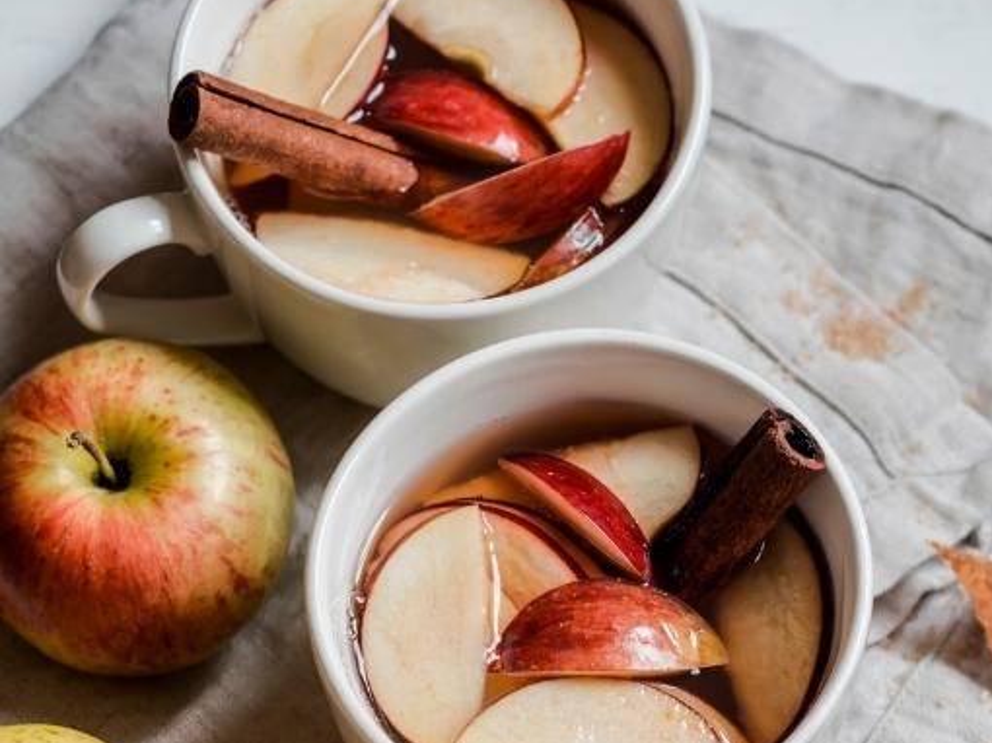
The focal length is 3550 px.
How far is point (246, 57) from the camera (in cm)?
71.9
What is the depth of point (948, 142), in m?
0.768
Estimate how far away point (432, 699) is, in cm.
66.5
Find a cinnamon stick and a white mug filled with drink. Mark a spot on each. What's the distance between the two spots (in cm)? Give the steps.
Cinnamon stick: pixel (298, 142), depth: about 69.2 cm
White mug filled with drink: pixel (419, 125), depth: about 71.8 cm
Difference across the image: about 2.3 cm
Depth difference = 71.8 - 69.2 = 2.6 cm
Total distance = sqrt(difference across the image^2 + depth difference^2) = sqrt(2.3^2 + 2.6^2) = 3.5 cm
